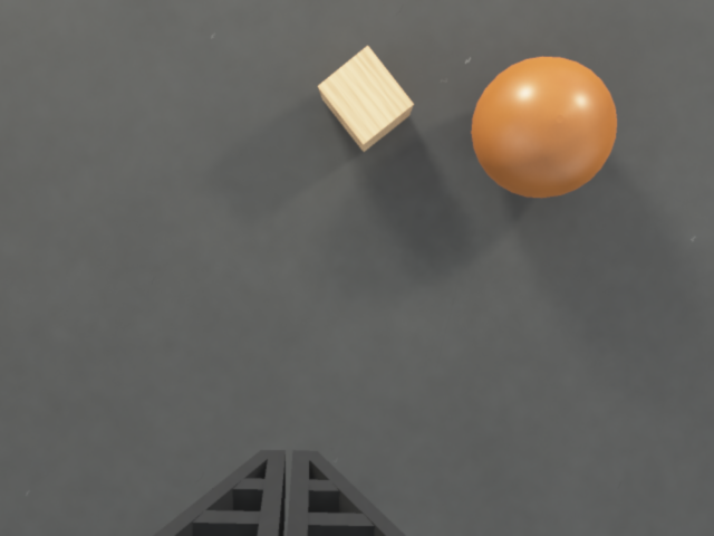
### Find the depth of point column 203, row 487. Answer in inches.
Its depth is about 16.4 in.

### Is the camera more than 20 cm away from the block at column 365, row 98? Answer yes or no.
Yes.

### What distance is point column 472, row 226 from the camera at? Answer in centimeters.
40.7 cm, roughly.

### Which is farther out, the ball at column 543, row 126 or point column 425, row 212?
Point column 425, row 212, by depth.

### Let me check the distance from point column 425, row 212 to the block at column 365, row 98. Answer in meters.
That's roughly 0.074 m.

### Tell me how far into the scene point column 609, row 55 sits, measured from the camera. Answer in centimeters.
Depth: 40.0 cm.

